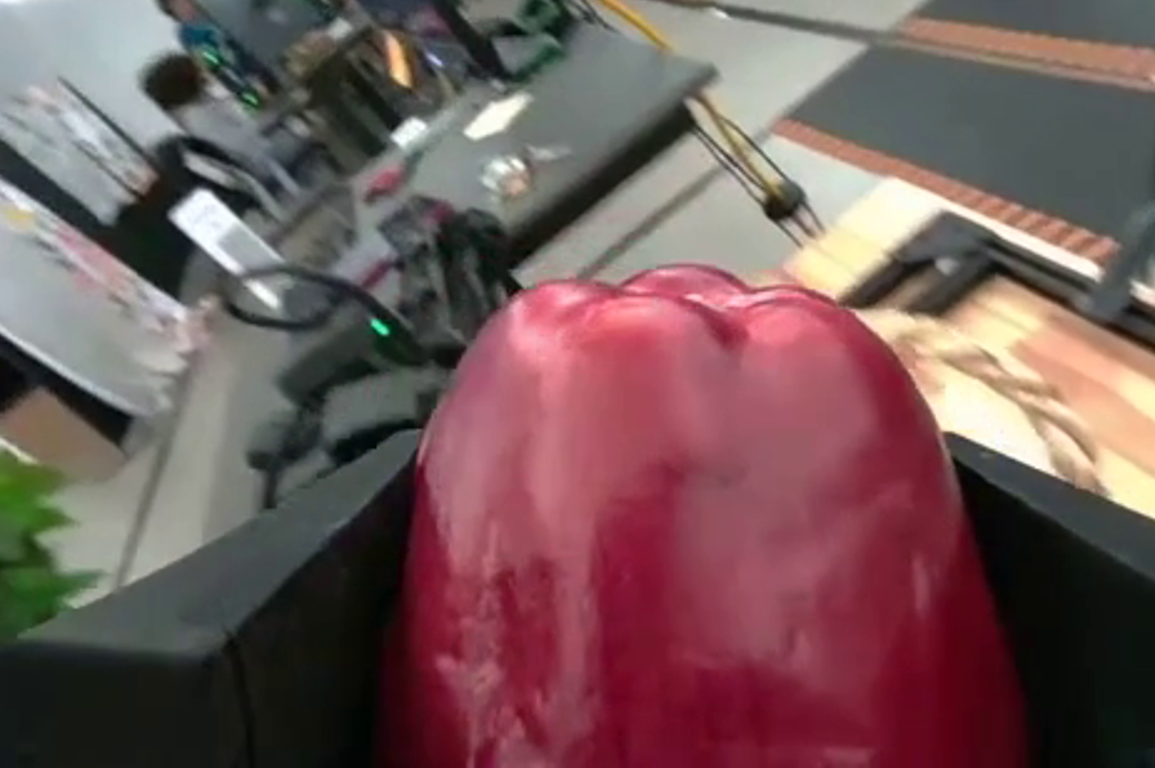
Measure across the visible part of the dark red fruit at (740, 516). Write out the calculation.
True span ~ 5.6 cm
Edges: (412, 516), (966, 516)
Span in pixels = 966 - 412 = 554 px
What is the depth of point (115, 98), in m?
4.171
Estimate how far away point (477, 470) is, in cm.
7.9
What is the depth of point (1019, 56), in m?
2.357
